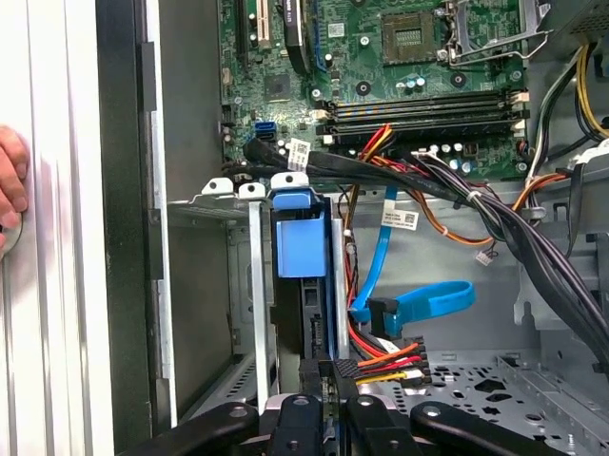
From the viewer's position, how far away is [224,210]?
237mm

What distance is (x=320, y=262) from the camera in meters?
0.171

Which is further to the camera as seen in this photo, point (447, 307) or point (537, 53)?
point (537, 53)

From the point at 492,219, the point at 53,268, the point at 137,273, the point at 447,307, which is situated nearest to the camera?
the point at 137,273

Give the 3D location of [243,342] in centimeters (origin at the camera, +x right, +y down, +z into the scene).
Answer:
(-5.2, 9.6, 32.9)

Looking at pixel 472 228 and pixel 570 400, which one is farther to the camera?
pixel 472 228

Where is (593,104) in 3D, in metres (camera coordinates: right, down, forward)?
(0.229, -0.101, 0.294)

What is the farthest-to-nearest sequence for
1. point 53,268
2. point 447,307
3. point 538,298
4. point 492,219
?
point 53,268 → point 538,298 → point 492,219 → point 447,307

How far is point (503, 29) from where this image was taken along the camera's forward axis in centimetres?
29.3

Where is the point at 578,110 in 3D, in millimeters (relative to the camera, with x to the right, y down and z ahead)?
(199, -88, 269)

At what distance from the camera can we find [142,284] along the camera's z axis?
0.163m

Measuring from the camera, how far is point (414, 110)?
0.970ft

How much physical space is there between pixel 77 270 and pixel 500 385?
1.227ft

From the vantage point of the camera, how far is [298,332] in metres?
0.176

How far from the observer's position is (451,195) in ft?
0.806

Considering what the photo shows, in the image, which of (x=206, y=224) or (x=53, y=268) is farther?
(x=53, y=268)

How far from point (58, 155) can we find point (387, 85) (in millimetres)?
313

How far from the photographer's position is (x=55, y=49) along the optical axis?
0.362 meters

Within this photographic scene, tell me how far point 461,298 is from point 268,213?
0.103 m

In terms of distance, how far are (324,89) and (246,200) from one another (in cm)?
17.4

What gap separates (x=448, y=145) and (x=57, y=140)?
1.173 feet

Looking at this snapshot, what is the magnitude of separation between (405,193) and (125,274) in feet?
0.632

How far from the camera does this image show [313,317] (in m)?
0.175
